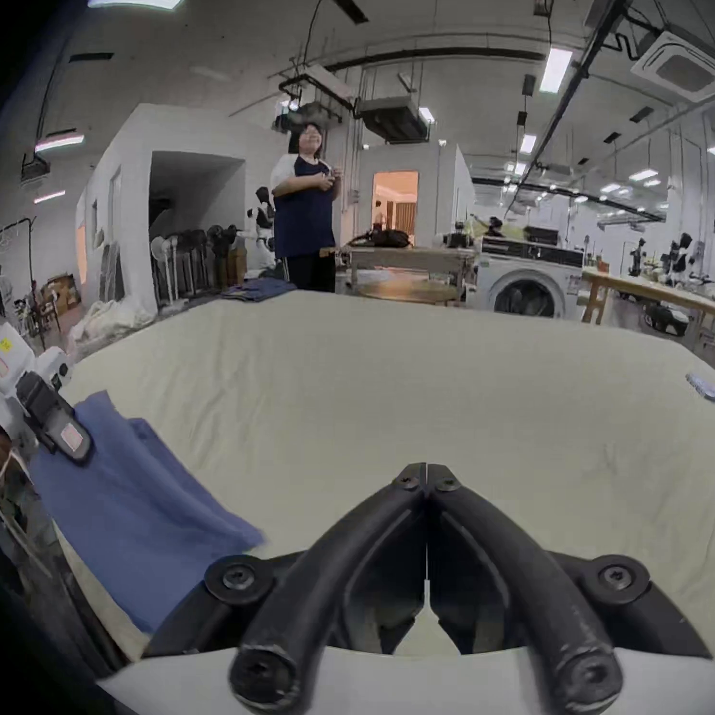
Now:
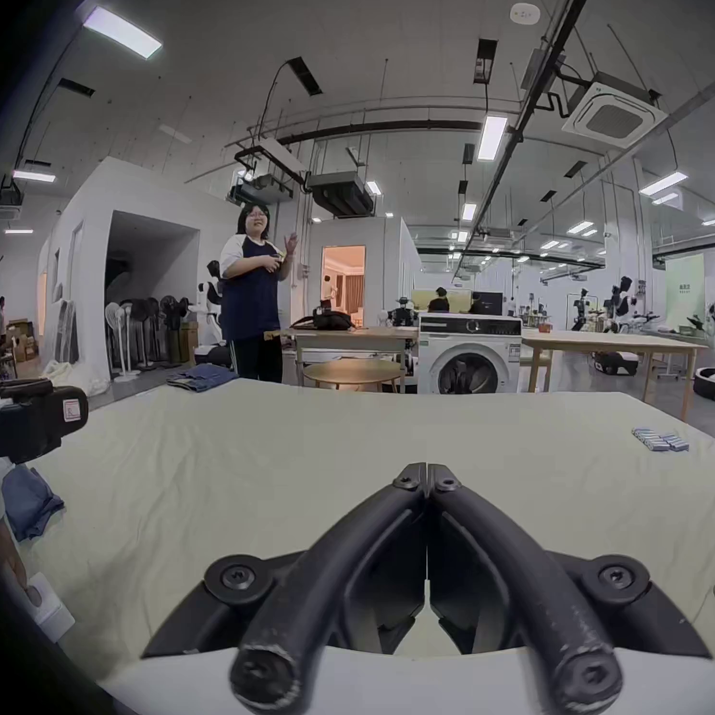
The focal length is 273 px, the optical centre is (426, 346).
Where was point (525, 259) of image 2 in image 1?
[583, 199]
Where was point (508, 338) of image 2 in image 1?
[569, 269]
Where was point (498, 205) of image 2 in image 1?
[559, 141]
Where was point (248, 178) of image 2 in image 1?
[293, 107]
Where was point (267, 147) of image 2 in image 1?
[313, 75]
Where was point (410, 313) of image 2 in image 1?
[465, 239]
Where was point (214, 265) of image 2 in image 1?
[262, 191]
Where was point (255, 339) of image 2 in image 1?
[309, 257]
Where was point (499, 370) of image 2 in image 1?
[556, 301]
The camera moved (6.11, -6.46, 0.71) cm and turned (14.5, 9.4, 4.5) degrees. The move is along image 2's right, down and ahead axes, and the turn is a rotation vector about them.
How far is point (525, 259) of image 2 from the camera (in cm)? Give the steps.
Match in image 1: (583, 199)
Lens distortion: too large to triangulate
Depth ≈ 754.7 cm
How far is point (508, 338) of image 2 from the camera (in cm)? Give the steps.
Match in image 1: (569, 269)
Lens distortion: too large to triangulate
Depth ≈ 147.7 cm
